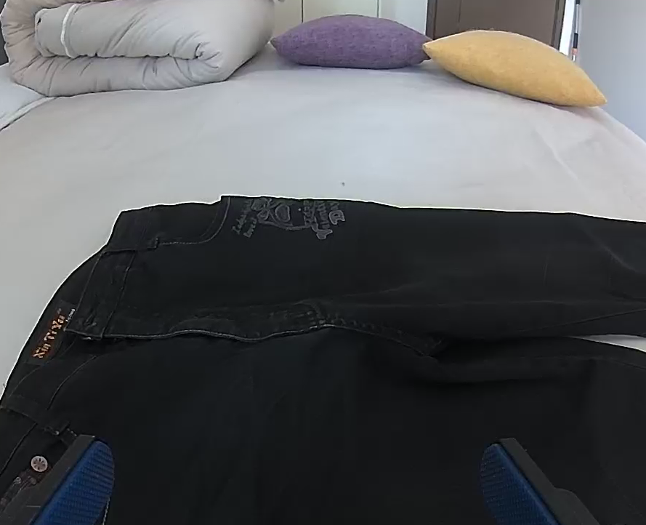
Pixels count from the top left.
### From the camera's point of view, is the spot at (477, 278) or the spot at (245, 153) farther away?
spot at (245, 153)

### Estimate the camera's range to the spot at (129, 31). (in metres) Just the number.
0.925

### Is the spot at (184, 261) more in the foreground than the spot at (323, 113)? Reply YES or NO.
YES.

